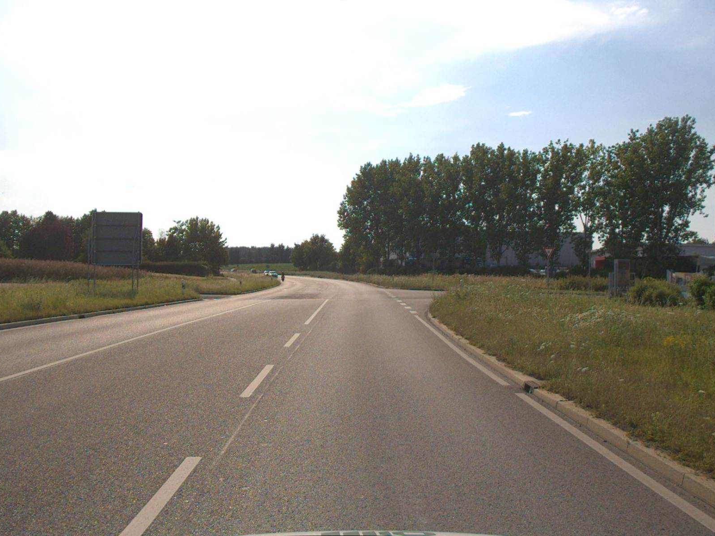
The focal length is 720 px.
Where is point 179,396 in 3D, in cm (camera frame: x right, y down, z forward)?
(-218, 151, 882)

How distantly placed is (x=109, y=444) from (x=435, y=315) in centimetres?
1741

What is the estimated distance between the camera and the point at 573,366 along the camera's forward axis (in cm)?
945

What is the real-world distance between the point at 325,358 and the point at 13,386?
5.31m

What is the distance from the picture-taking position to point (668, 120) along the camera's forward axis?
7750 centimetres

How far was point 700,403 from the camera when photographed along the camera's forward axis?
746cm

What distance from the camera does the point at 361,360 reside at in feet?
41.4

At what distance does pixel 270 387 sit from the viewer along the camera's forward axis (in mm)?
9608

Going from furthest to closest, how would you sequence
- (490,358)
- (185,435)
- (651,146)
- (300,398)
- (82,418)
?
(651,146)
(490,358)
(300,398)
(82,418)
(185,435)

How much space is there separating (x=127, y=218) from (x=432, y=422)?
1242 inches

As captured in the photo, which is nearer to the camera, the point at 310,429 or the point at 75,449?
the point at 75,449

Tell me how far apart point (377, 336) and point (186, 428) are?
1071 centimetres

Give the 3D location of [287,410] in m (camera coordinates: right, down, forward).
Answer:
(-0.79, 1.52, 8.04)

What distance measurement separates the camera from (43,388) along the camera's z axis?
9.19m

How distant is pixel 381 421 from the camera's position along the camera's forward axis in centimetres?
752

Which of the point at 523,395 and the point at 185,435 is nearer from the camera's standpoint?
the point at 185,435

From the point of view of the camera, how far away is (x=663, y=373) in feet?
30.6

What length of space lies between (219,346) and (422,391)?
21.0 ft

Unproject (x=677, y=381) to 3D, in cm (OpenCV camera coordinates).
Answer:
(383, 130, 875)

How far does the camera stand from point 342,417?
7664 mm

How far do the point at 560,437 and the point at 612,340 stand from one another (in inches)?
201

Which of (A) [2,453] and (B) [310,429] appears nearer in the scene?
(A) [2,453]

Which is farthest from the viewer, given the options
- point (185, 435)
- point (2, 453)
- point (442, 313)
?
point (442, 313)
